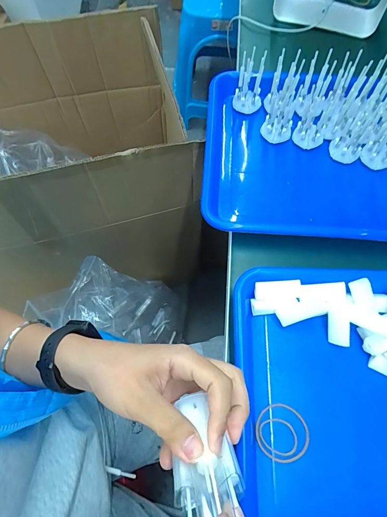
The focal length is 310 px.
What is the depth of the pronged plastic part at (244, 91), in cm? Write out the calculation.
Endpoints: (254, 47), (239, 112)
Actual span ≈ 9.1 cm
Apparent span = sqrt((254 - 239)^2 + (112 - 47)^2) = 67 px
Distance = focal length * actual span / apparent span = 310 * 9.1 / 67 = 42.1 cm
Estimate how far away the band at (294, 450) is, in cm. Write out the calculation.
Endpoints: (282, 403), (282, 463)
Actual span ≈ 5.5 cm
Apparent span = 463 - 403 = 60 px
Distance = focal length * actual span / apparent span = 310 * 5.5 / 60 = 28.4 cm
